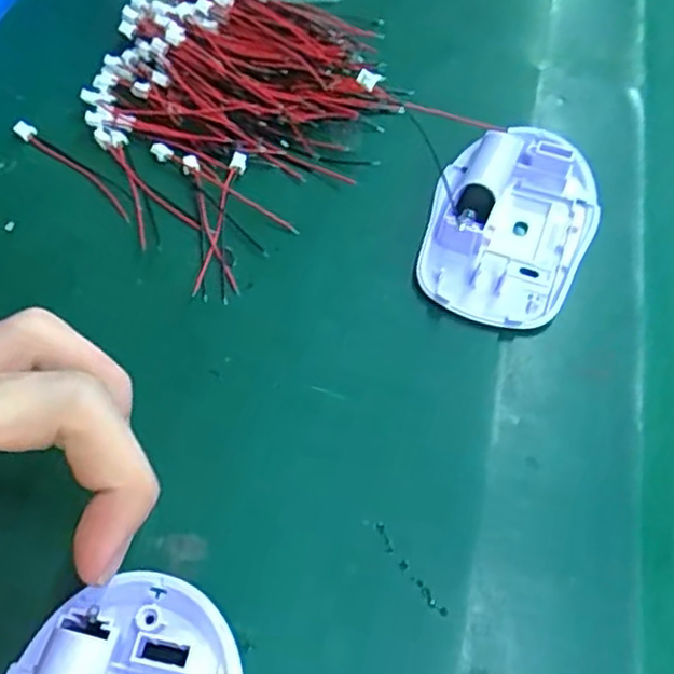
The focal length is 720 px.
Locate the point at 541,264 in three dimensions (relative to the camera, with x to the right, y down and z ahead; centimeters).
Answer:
(7.7, -2.7, 27.0)

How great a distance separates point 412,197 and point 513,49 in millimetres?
120

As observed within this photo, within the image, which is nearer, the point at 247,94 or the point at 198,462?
the point at 198,462

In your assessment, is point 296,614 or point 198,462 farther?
point 198,462

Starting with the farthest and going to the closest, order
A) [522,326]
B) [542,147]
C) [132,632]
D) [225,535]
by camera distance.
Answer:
[542,147]
[522,326]
[225,535]
[132,632]

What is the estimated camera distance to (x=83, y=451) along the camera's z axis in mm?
175

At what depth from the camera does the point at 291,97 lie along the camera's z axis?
302 mm

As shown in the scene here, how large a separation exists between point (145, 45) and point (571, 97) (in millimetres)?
191

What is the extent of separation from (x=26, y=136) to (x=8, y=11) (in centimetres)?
9.6

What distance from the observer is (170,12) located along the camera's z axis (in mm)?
315

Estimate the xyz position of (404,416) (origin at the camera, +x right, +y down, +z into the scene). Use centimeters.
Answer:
(2.3, 2.6, 24.0)

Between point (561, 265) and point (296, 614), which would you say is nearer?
point (296, 614)

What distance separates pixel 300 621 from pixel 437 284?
0.125 meters

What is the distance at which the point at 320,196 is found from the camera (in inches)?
11.40

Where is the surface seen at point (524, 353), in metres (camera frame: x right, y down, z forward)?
(0.066, 0.006, 0.253)

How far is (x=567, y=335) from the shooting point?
0.257 m

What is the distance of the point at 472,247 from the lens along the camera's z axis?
27.1 centimetres

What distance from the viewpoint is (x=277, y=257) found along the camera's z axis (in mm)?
272

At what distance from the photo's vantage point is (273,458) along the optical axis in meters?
0.230

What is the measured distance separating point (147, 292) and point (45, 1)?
0.189 meters

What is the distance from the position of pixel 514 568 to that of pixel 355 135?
7.41 inches

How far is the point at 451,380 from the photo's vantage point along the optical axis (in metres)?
0.246

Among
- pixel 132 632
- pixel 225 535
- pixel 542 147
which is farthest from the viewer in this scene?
pixel 542 147
